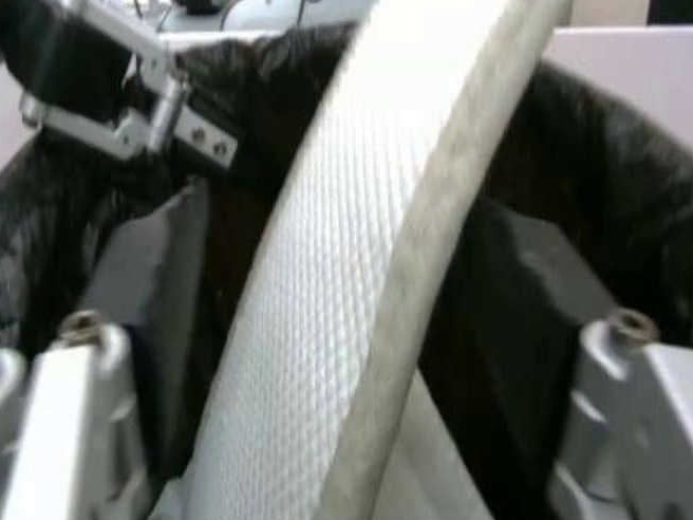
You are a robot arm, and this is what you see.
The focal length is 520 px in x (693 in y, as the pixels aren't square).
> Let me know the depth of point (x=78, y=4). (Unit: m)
0.187 meters
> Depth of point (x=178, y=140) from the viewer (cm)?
22.7 centimeters
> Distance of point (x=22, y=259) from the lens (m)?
0.197 meters
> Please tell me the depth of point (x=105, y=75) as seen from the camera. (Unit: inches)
8.1 inches
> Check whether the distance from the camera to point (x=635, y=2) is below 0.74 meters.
no
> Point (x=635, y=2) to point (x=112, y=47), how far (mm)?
1758 millimeters
